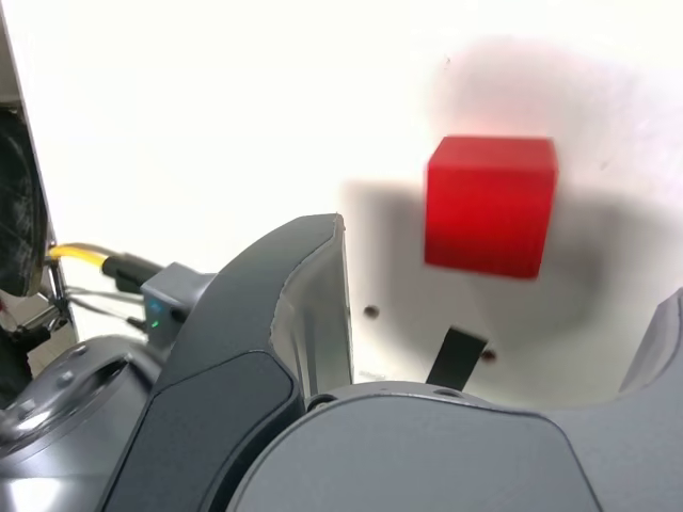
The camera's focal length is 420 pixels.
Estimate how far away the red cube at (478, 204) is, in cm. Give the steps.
Real span: about 3.9 cm
Endpoints: (425, 201), (551, 209)
Span in the image = sqrt((551 - 425)^2 + (209 - 201)^2) = 126 px
Distance = focal length * real span / span in the image = 420 * 3.9 / 126 = 13.0 cm
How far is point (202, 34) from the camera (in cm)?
18.7
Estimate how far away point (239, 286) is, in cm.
9.3
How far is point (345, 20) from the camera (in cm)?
16.3
